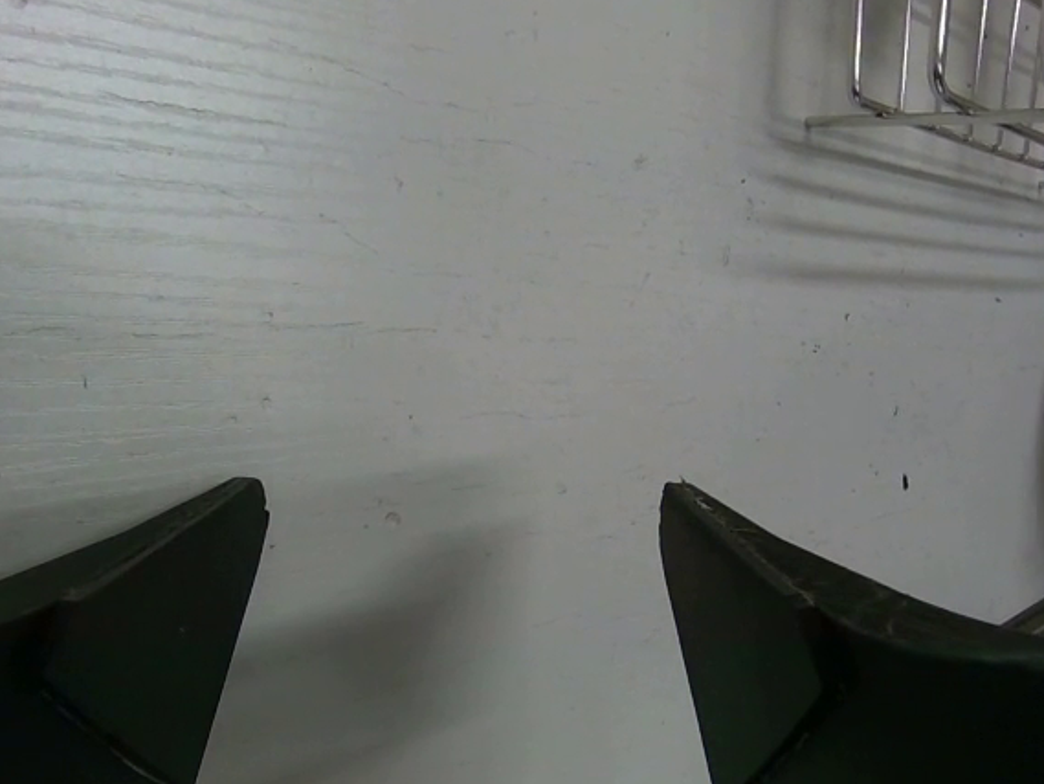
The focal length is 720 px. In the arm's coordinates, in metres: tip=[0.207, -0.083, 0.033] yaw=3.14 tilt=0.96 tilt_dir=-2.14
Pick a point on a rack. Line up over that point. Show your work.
Rack: at (999, 96)
Spot straight below the gripper: (396, 478)
Gap right in the image ≈ 0.331 m
Gap up in the image ≈ 0.147 m
Image right, in the arm's axes = (cos(yaw), sin(yaw)) = (cos(3.14), sin(3.14)) = (-1.000, 0.002)
Image up, in the arm's axes = (-sin(yaw), cos(yaw)) = (-0.002, -1.000)
Move = gap right × image right + gap up × image up = 0.331 × (-1.000, 0.002) + 0.147 × (-0.002, -1.000) = (-0.331, -0.146) m
New position = tip + move = (0.207, -0.083) + (-0.331, -0.146) = (-0.124, -0.229) m
Length of the move = √((-0.331)² + (-0.146)²) = 0.362 m
Lined up to begin with (within 0.02 m)? 0.362 ≥ 0.02, so no
